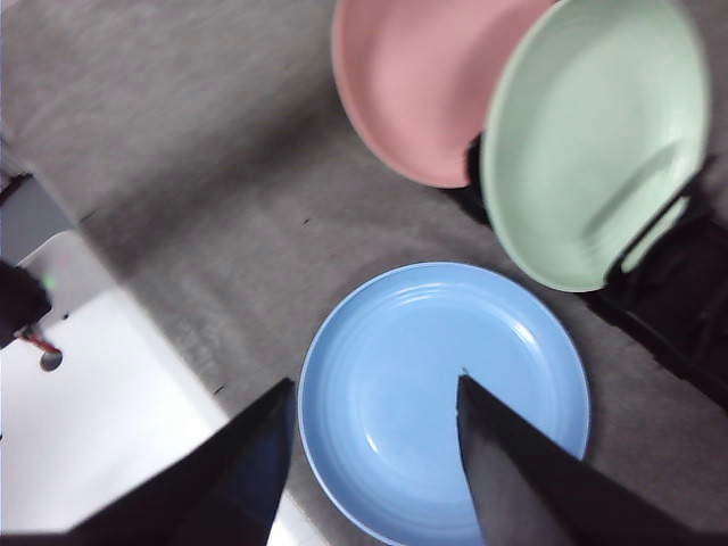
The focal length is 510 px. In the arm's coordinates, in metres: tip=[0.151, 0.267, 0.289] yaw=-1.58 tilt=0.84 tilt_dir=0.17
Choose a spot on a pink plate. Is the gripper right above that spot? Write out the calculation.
Pink plate: pixel (418, 63)
Where the gripper would land: (444, 479)
Offset right in the image ≈ 0.002 m
Offset up in the image ≈ 0.301 m
Image right, in the arm's axes = (cos(yaw), sin(yaw)) = (cos(-1.58), sin(-1.58)) = (-0.009, -1.000)
Image up, in the arm's axes = (-sin(yaw), cos(yaw)) = (1.000, -0.009)
Move = offset right * image right + offset up * image up = 0.002 * (-0.009, -1.000) + 0.301 * (1.000, -0.009) = (0.301, -0.005) m
New position = tip + move = (0.151, 0.267) + (0.301, -0.005) = (0.452, 0.262) m
Length of the move = sqrt(0.301^2 + (-0.005)^2) = 0.301 m
Lined up (within 0.02 m)? 0.301 >= 0.02, so no
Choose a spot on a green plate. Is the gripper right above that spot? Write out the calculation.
Green plate: pixel (597, 124)
Where the gripper would land: (444, 479)
Offset right in the image ≈ 0.126 m
Offset up in the image ≈ 0.229 m
Image right, in the arm's axes = (cos(yaw), sin(yaw)) = (cos(-1.58), sin(-1.58)) = (-0.009, -1.000)
Image up, in the arm's axes = (-sin(yaw), cos(yaw)) = (1.000, -0.009)
Move = offset right * image right + offset up * image up = 0.126 * (-0.009, -1.000) + 0.229 * (1.000, -0.009) = (0.228, -0.128) m
New position = tip + move = (0.151, 0.267) + (0.228, -0.128) = (0.379, 0.139) m
Length of the move = sqrt(0.228^2 + (-0.128)^2) = 0.261 m
Lined up (within 0.02 m)? 0.261 >= 0.02, so no
